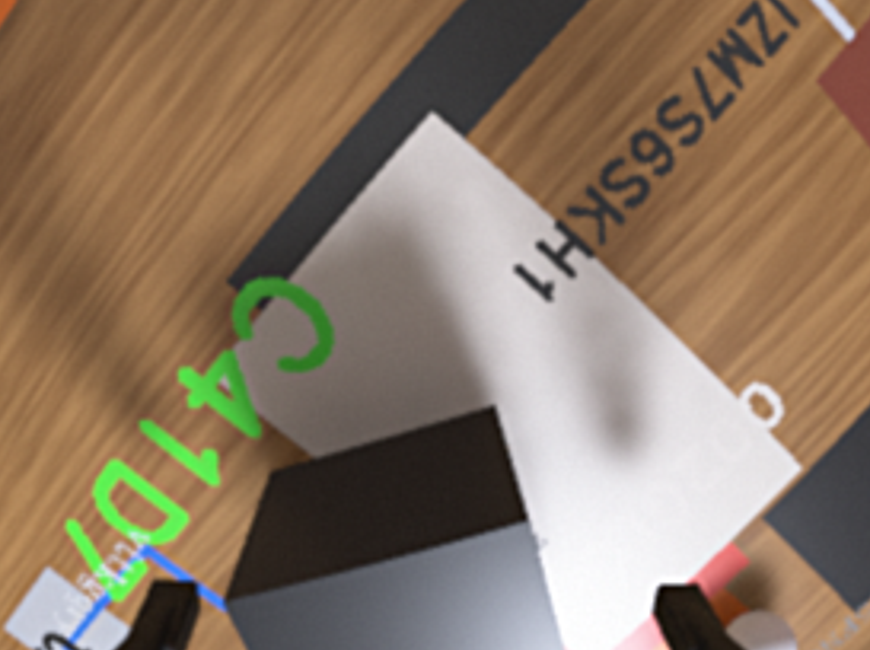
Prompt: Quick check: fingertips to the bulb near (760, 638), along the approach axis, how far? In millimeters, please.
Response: 12

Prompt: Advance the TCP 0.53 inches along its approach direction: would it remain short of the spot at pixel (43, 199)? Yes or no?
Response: Yes.

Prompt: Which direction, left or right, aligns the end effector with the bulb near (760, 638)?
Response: right

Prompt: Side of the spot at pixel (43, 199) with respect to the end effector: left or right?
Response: left

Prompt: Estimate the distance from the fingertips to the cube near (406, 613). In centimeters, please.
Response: 3.1

